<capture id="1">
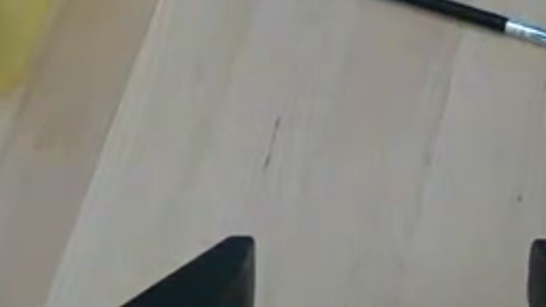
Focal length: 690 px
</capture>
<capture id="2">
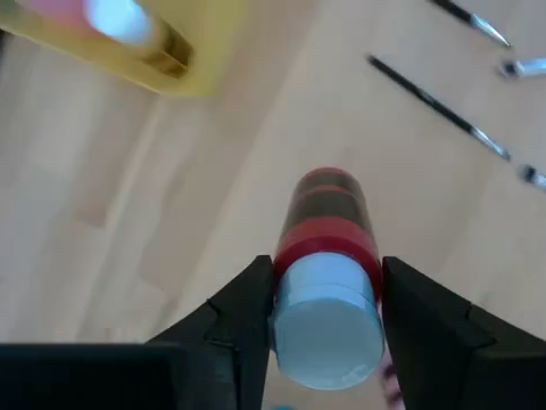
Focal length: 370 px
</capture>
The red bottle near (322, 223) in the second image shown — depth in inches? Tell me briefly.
4.3 inches.
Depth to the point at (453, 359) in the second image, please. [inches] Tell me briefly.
Roughly 2.4 inches from the viewpoint.
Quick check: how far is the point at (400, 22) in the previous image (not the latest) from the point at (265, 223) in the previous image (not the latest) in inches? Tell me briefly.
4.0 inches or so.
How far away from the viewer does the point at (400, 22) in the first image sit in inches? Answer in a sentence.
I'd say 11.6 inches.
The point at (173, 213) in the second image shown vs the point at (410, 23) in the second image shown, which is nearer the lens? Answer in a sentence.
The point at (410, 23) in the second image shown sits closer.
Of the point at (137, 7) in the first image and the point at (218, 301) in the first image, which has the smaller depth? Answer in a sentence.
It looks like the point at (218, 301) in the first image is nearer.
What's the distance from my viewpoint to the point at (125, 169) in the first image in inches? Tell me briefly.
Somewhere near 12.0 inches.
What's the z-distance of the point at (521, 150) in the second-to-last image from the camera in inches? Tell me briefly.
Close to 10.4 inches.
